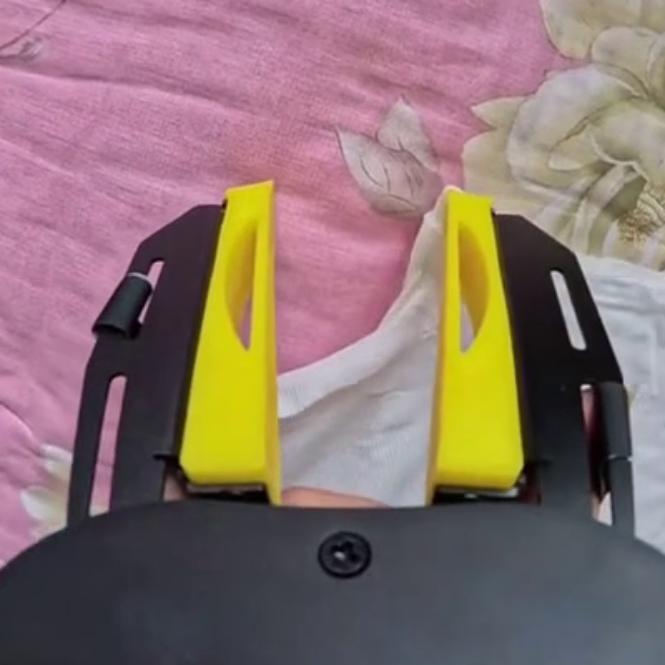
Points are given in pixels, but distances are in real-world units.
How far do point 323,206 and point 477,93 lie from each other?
0.08 meters

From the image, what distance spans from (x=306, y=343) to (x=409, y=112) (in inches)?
4.14

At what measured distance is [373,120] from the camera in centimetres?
16.9

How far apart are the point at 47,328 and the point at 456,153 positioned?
7.88 inches

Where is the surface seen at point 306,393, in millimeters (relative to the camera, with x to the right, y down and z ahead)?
(-11, 26, 206)

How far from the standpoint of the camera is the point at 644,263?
19.7 centimetres

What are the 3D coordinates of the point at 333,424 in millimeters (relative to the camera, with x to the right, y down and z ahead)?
(0, 43, 218)

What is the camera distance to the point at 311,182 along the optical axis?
17.7 cm

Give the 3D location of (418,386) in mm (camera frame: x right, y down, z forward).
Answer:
(38, 25, 214)

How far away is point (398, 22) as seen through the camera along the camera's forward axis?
0.15 meters

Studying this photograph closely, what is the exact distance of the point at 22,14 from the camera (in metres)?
0.15

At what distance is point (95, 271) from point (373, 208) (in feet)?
0.40

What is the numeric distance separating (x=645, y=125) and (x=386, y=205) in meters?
0.13

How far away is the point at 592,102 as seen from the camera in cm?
16.7

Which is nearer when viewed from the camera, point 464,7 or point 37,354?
point 464,7

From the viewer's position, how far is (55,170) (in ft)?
0.58

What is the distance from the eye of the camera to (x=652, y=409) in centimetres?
22.4

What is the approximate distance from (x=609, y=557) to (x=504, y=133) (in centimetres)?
16.8

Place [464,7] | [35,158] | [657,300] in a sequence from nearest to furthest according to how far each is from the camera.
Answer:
[464,7] → [35,158] → [657,300]

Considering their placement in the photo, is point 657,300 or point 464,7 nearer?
point 464,7

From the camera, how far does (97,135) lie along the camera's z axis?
17.0 cm

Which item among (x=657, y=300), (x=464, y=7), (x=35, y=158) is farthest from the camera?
(x=657, y=300)
